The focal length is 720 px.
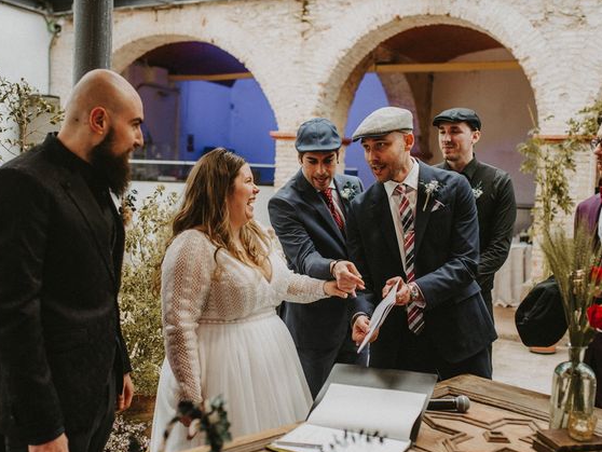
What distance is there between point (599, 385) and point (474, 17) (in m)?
7.26

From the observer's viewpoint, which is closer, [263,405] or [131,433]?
[263,405]

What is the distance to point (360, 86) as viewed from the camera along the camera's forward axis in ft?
53.5

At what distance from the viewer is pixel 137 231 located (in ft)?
15.7

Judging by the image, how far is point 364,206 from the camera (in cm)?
308

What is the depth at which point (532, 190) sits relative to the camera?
563 inches

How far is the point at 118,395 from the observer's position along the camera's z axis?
253cm

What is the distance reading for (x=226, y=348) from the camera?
2714mm

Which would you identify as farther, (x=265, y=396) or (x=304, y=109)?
(x=304, y=109)

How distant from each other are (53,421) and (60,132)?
878 mm

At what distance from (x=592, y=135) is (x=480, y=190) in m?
4.73

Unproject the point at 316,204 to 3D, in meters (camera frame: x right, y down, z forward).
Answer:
(0.08, -0.11, 3.60)

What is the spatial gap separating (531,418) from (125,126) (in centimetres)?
159

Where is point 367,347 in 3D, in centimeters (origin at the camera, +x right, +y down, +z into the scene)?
(37, 67, 393)

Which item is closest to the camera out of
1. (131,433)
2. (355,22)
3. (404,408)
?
(404,408)

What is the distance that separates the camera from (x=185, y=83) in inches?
685

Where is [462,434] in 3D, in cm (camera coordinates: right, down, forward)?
(48, 62, 211)

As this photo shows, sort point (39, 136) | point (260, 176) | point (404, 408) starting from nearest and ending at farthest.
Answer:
point (404, 408), point (39, 136), point (260, 176)

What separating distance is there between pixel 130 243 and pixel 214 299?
2196 mm

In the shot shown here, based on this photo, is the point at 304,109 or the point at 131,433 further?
the point at 304,109

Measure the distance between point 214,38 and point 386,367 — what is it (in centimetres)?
889

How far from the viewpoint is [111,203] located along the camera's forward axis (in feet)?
7.84

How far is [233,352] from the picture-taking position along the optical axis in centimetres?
272
